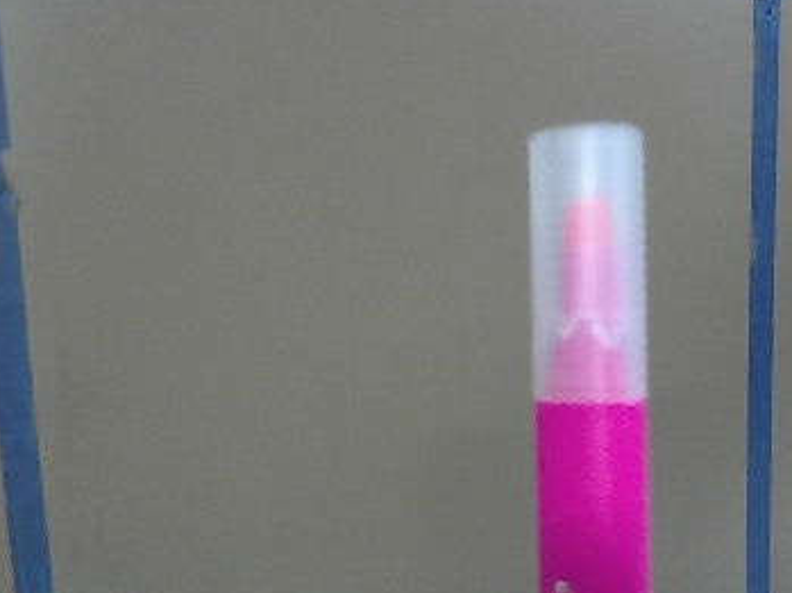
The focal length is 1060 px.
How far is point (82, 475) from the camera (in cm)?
29.8
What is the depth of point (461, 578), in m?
0.34
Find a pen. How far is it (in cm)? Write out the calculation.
Position in the image: (586, 166)
Edges: (538, 503), (647, 501)
Size in pixels = √((647 - 538)² + (503 - 501)²) = 109 px
Actual size ≈ 1.4 cm
Distance = focal length × actual size / size in pixels = 1060 × 1.4 / 109 = 13.6 cm
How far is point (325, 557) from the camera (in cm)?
32.6
